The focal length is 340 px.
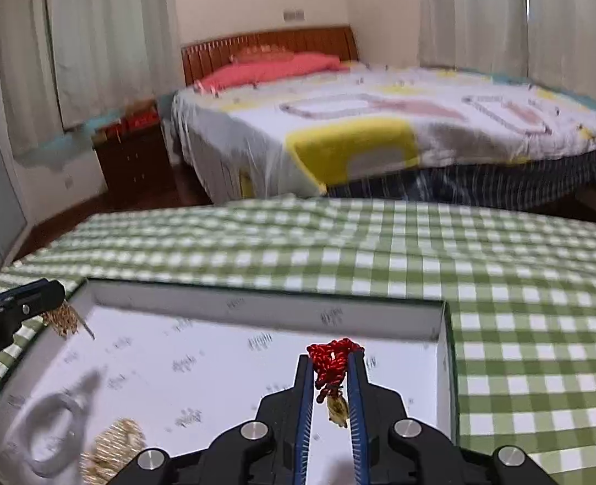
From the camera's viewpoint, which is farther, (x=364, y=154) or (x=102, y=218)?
(x=102, y=218)

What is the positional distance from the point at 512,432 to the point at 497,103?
0.947 m

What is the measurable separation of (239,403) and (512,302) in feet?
0.722

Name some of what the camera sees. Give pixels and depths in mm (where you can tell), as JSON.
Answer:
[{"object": "small yellow pendant", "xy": [338, 408], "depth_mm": 118}, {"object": "bed", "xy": [394, 124], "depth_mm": 514}, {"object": "red knotted cord", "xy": [333, 359]}, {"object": "table", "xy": [586, 345], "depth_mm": 177}]

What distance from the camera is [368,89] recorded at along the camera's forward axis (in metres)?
0.940

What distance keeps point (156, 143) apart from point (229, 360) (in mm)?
2072

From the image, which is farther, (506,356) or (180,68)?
(180,68)

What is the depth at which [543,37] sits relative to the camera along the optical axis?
1.031 metres

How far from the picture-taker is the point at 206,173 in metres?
1.269

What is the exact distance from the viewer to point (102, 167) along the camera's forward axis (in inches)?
73.65

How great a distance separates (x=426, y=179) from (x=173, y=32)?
219.4 cm

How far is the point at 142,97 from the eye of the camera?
2.043 metres

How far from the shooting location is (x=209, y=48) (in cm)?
210.3

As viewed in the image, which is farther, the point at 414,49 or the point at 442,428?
the point at 414,49

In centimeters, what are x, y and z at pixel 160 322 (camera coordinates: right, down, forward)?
(-12.1, 6.6, 27.2)

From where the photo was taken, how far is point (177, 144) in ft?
7.530

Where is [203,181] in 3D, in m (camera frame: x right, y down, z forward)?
(-0.407, -0.269, 1.408)

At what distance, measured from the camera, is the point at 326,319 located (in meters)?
0.232
